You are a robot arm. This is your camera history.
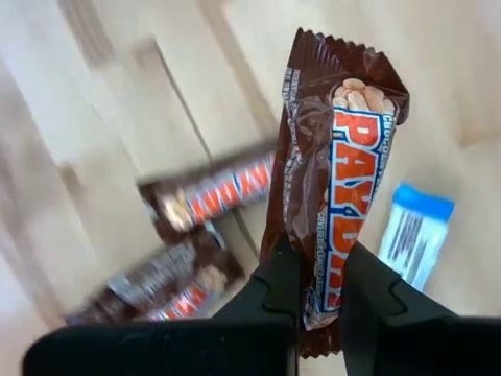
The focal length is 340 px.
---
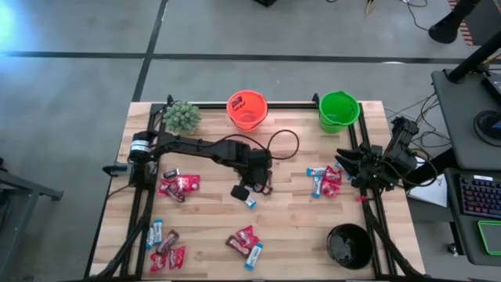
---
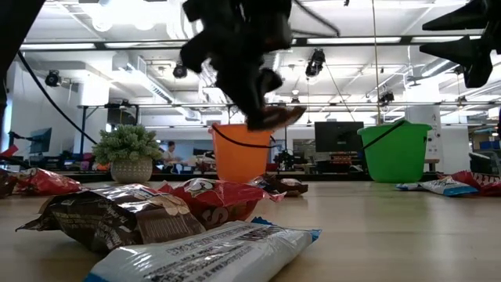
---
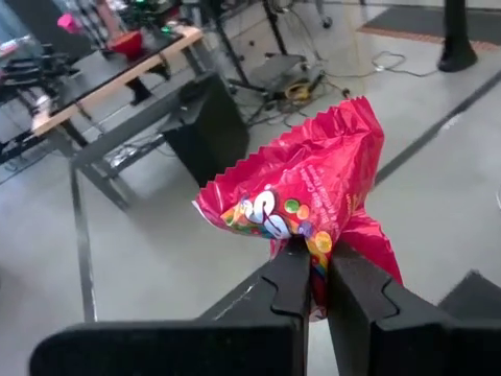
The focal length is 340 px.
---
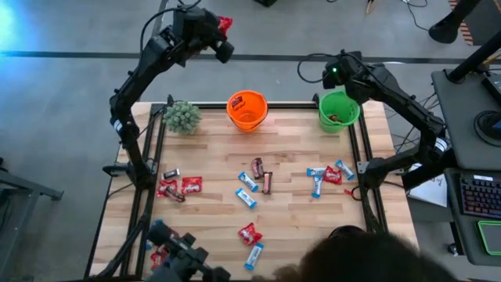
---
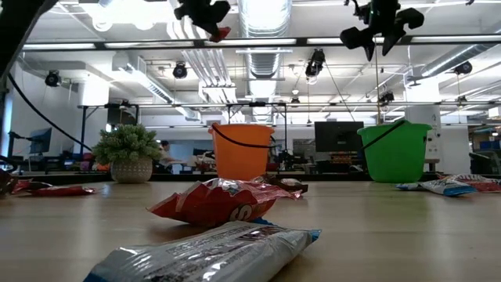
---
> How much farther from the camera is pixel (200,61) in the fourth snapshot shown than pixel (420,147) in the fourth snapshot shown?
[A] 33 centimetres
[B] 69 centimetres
B
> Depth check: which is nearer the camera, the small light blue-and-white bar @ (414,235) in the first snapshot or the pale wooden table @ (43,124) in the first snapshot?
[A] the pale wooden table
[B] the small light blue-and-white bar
B
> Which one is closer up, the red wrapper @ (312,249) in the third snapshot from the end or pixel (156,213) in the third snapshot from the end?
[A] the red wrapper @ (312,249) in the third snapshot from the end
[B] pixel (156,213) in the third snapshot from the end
A
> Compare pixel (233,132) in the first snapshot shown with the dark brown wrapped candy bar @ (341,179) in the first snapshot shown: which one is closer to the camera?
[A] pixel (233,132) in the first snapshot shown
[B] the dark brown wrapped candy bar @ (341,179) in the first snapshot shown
B
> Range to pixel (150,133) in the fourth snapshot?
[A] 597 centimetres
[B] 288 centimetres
B
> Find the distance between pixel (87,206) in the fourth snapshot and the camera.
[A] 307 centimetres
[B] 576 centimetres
A
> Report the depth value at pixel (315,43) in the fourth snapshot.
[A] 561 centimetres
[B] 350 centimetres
B
